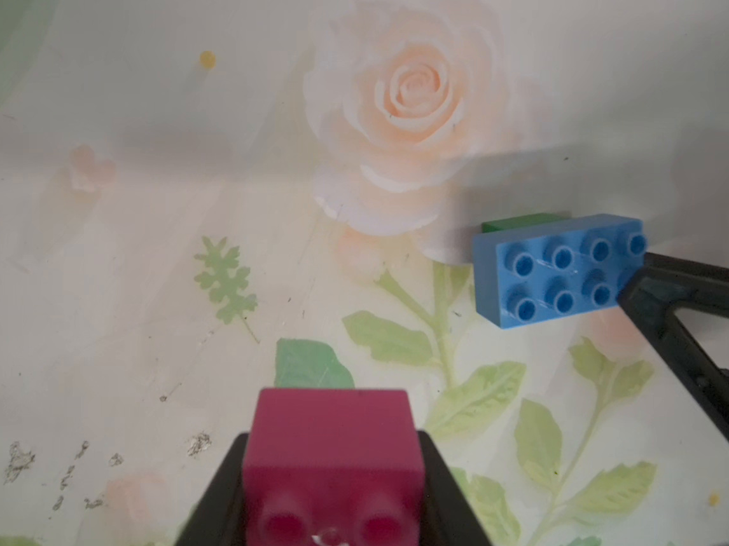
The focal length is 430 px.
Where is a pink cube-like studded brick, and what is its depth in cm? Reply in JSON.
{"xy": [333, 468], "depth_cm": 7.2}
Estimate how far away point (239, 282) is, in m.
0.182
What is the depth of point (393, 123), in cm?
18.7
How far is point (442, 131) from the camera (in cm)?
19.1
